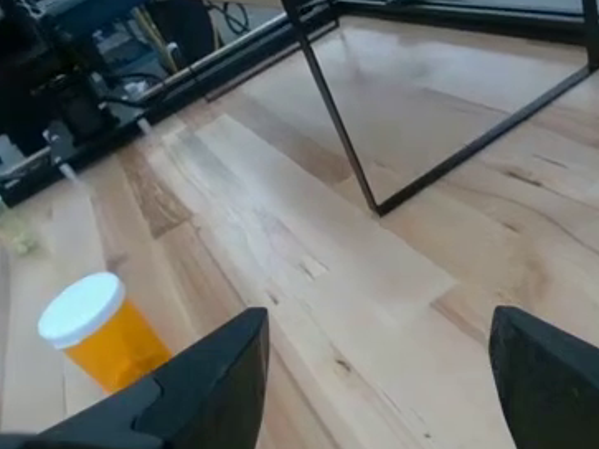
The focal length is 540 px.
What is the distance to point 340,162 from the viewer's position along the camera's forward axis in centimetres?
42.4

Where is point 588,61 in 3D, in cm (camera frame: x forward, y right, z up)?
(37.7, 21.0, 11.8)

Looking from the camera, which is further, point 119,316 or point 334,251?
point 334,251

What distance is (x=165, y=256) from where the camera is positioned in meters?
0.420

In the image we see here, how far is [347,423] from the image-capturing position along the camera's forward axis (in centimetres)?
23.4

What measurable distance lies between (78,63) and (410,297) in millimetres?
524

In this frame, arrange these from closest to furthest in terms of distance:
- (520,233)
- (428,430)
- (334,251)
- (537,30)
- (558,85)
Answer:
(428,430) < (520,233) < (334,251) < (558,85) < (537,30)

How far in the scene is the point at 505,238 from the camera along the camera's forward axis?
0.281 m

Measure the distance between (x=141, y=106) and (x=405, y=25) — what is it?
0.347m

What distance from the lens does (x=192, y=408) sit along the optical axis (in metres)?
0.065

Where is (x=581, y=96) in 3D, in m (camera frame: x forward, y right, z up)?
(0.356, 0.193, 0.088)

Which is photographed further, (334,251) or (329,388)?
(334,251)

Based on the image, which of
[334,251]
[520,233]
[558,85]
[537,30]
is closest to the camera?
[520,233]

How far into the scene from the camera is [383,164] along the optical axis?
0.394m

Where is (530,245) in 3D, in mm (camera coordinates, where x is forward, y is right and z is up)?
(271, 120, -11)

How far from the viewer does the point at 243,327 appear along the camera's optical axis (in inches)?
3.68

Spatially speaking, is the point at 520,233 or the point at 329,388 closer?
the point at 329,388

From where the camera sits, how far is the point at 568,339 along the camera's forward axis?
86 mm

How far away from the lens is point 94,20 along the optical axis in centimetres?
107.4

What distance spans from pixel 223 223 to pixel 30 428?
0.188 meters

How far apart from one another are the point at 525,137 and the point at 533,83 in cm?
7.7

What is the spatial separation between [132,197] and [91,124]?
18.2cm

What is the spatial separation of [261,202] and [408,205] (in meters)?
0.131
